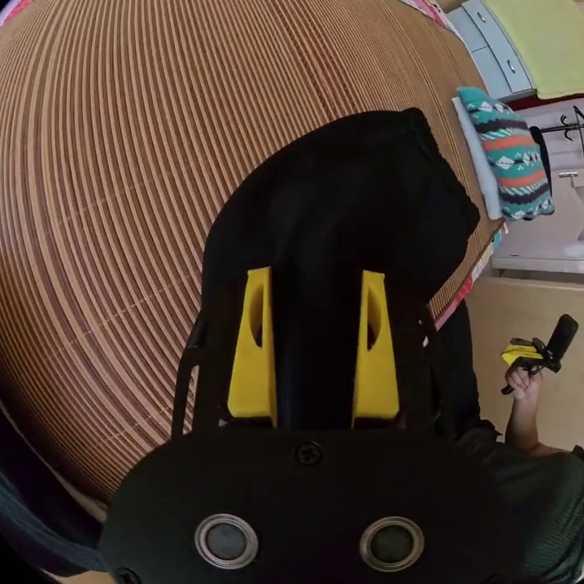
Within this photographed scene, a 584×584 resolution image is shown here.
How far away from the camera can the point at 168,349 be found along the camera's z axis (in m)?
0.193

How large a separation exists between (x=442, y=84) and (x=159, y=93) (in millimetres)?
672

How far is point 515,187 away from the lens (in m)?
0.366

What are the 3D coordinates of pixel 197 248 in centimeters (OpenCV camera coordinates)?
(-8.6, -3.7, 19.5)

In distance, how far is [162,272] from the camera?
184mm

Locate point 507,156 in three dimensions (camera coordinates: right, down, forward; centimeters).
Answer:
(52.9, -33.2, 33.8)

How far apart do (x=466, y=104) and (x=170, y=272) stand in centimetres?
69.9

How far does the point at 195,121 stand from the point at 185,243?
0.120 m

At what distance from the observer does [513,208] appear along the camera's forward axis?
0.400 meters

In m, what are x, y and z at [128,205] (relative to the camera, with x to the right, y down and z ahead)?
(-0.143, -0.070, 0.162)

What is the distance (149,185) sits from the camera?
16.7 centimetres

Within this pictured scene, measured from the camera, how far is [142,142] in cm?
15.6

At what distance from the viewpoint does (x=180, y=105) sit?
0.163 metres

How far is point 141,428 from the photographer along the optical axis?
18.6 cm

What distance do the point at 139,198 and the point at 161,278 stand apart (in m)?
0.072

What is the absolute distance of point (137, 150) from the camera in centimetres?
15.5
